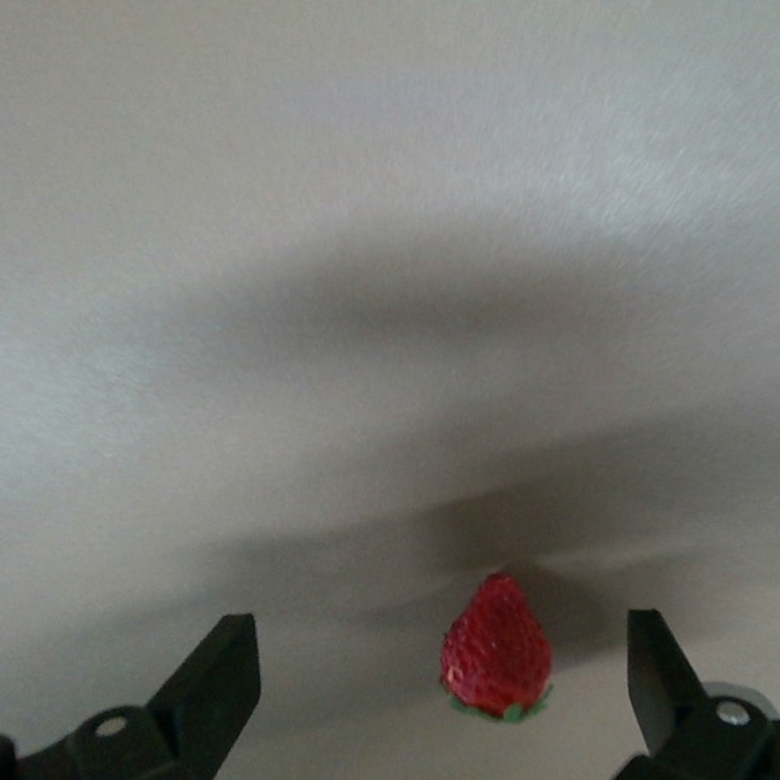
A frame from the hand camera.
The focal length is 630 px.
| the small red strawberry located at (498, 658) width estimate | 3 cm |
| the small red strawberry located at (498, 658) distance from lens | 16 cm |
